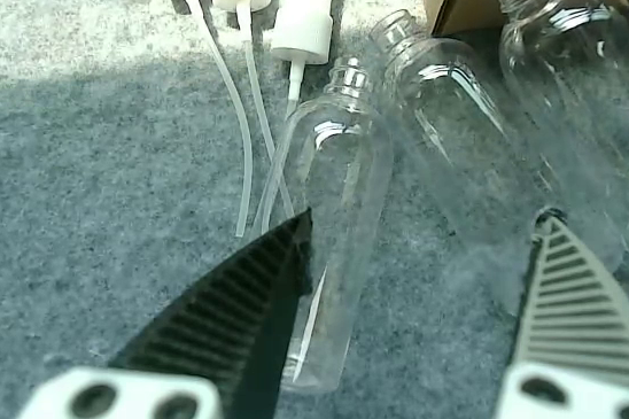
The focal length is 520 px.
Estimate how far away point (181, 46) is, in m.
0.217
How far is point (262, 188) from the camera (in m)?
0.206
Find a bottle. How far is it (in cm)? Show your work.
Position in the image: (334, 157)
Opposite edges: (258, 208), (374, 237)
Size in pixels = sqrt((374 - 258)^2 + (237 - 208)^2) = 120 px
Physical size ≈ 4.7 cm
Depth = focal length * physical size / size in pixels = 520 * 4.7 / 120 = 20.4 cm
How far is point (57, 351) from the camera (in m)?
0.200
